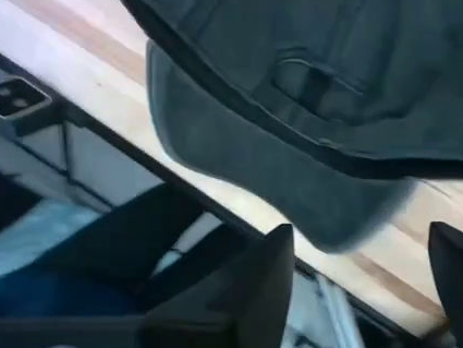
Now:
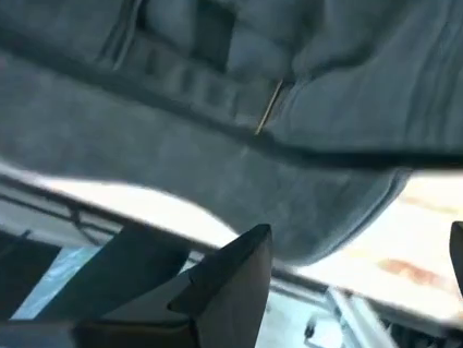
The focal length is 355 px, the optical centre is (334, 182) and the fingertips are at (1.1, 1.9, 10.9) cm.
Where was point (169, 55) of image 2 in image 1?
[286, 99]
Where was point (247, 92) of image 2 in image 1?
[329, 126]
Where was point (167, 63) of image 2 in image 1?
[283, 105]
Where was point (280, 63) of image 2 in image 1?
[353, 112]
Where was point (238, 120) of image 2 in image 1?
[321, 141]
